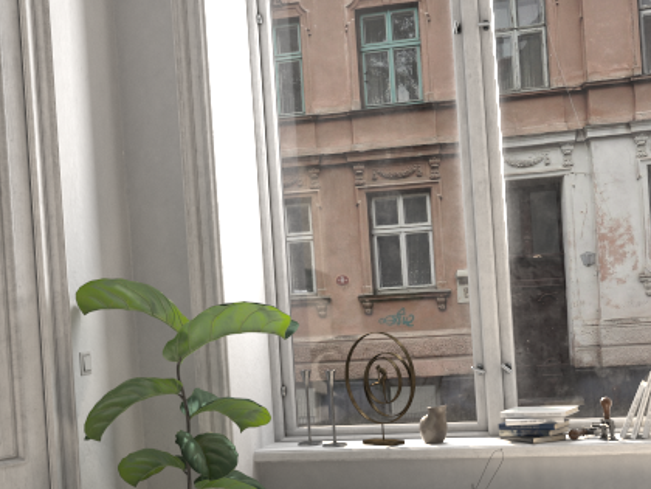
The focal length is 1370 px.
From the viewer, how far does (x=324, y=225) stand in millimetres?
5457

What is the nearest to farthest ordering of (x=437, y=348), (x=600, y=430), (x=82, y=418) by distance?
(x=82, y=418), (x=600, y=430), (x=437, y=348)

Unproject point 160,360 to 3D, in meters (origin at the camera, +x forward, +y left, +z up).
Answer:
(5.10, 0.62, -0.43)

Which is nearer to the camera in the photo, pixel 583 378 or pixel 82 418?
pixel 82 418

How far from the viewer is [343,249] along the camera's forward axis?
17.8 ft

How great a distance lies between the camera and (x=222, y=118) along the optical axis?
5.15 meters

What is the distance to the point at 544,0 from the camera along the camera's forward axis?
521 centimetres

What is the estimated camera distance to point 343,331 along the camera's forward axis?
17.8ft

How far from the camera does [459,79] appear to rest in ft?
17.3

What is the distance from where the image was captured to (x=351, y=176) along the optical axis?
5426mm

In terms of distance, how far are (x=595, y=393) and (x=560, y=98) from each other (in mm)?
1110

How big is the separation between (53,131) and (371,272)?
146 cm

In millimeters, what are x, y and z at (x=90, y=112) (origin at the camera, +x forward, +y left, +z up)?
(4906, 840, 471)

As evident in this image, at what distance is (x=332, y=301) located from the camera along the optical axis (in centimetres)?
544

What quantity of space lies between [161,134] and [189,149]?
138 millimetres

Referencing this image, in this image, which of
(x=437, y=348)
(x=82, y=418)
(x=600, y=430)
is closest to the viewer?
(x=82, y=418)

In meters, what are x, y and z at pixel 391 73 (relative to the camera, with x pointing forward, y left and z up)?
(5.38, -0.26, 0.66)

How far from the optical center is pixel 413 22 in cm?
536

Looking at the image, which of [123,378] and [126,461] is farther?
[123,378]

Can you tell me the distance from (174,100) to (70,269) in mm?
810

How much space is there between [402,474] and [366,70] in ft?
5.14

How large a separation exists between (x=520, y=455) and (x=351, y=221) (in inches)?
45.2
